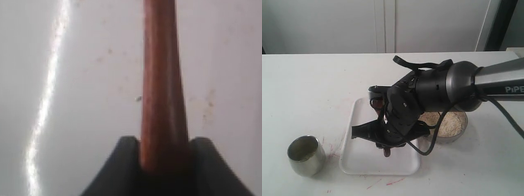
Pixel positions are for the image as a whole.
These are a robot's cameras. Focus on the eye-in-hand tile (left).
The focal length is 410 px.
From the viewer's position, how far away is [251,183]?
0.170 m

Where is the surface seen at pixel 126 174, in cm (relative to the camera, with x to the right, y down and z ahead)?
(-0.1, 1.8, 9.9)

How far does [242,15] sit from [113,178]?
10.0 centimetres

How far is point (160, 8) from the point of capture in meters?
0.101

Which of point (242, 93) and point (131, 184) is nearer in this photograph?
point (131, 184)

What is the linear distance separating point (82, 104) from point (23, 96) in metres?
0.028

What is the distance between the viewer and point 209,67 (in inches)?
6.72

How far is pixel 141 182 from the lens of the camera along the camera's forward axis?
0.104 metres

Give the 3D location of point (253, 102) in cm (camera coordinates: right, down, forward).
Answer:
(5.1, 0.2, 16.7)

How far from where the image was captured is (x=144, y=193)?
0.104 m

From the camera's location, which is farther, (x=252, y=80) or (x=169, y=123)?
(x=252, y=80)

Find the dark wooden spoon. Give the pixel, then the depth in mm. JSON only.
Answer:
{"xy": [160, 47], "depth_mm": 101}

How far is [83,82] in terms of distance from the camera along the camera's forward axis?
0.607 ft

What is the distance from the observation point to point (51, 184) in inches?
7.58

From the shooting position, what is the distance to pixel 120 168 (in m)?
0.102

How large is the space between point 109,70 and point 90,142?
34 millimetres

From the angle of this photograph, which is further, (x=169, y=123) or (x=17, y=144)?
(x=17, y=144)

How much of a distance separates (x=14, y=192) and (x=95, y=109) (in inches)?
2.18
